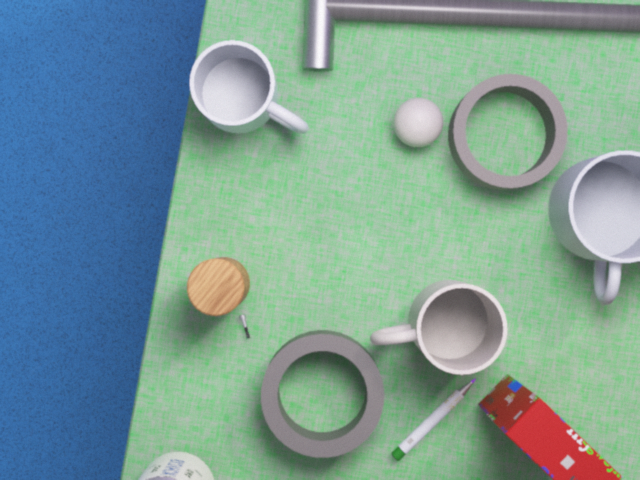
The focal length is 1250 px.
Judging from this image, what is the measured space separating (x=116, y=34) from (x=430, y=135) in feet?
2.877

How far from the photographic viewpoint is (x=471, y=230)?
1.102 m

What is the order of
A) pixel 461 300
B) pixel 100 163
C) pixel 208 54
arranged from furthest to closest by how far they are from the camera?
pixel 100 163 > pixel 461 300 > pixel 208 54

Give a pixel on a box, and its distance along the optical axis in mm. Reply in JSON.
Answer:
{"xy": [543, 434], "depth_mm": 936}

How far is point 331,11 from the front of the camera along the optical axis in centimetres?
107.8

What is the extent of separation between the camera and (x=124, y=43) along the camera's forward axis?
1.823m

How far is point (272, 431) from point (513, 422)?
21.8 centimetres

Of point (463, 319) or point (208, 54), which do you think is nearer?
point (208, 54)

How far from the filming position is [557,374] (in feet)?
3.618

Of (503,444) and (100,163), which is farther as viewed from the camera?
(100,163)

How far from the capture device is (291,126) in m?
1.038

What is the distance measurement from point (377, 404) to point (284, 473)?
0.115 m

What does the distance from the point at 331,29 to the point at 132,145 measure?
796 mm

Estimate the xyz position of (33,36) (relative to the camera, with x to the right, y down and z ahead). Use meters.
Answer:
(-0.417, -0.296, 1.823)

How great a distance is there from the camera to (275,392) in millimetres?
1055

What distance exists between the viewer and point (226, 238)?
3.618 ft

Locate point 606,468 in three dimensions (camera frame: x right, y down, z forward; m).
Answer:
(0.214, 0.171, 0.936)

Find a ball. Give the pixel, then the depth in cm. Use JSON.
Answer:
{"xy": [418, 122], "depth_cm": 105.9}

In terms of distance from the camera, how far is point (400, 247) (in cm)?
110.2
